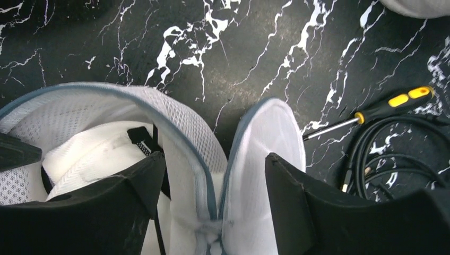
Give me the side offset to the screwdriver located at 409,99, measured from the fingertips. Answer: Right 0.213 metres.
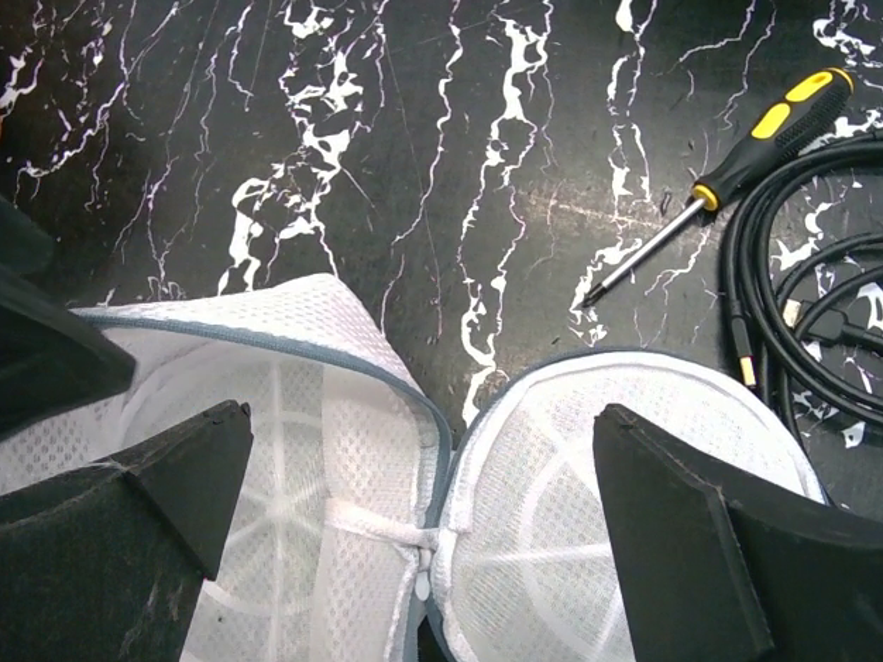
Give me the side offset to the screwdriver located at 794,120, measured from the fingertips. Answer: Right 0.166 metres.
